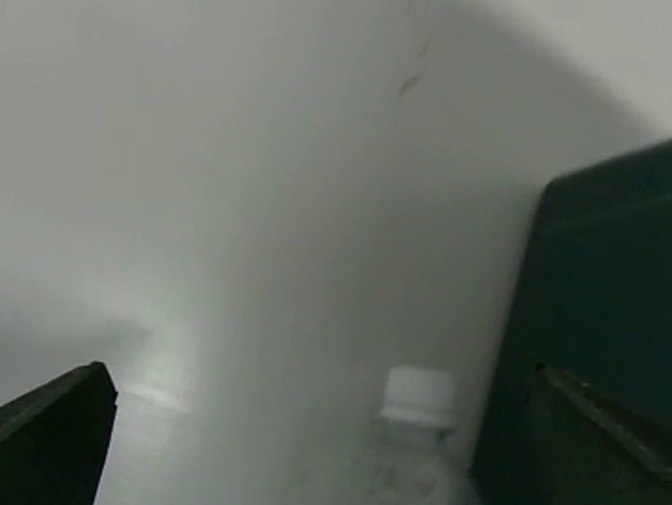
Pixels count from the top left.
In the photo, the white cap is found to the right of the gripper.
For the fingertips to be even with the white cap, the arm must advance 6.7cm.
